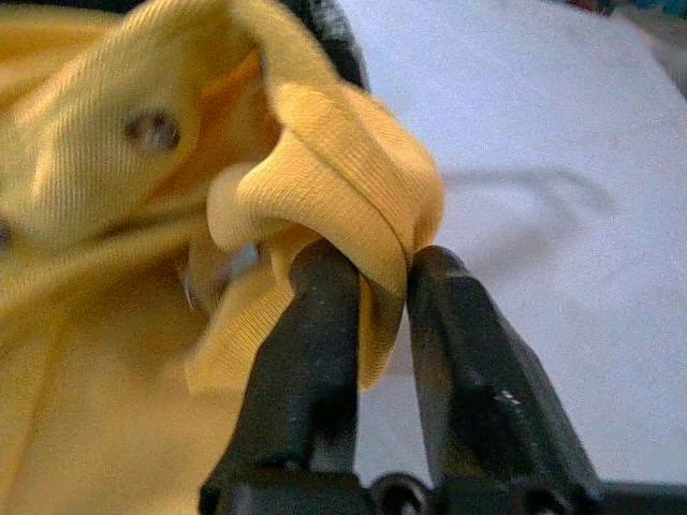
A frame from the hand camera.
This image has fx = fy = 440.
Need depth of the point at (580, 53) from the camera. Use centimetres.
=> Somewhere near 51.9 centimetres.
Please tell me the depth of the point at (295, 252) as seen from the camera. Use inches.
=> Estimated at 3.7 inches.
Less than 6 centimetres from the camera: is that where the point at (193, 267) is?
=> No
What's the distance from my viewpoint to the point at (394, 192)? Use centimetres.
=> The point at (394, 192) sits about 8.3 centimetres away.
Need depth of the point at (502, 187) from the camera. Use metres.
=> Estimated at 0.290 metres.
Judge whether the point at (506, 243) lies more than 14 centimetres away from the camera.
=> Yes
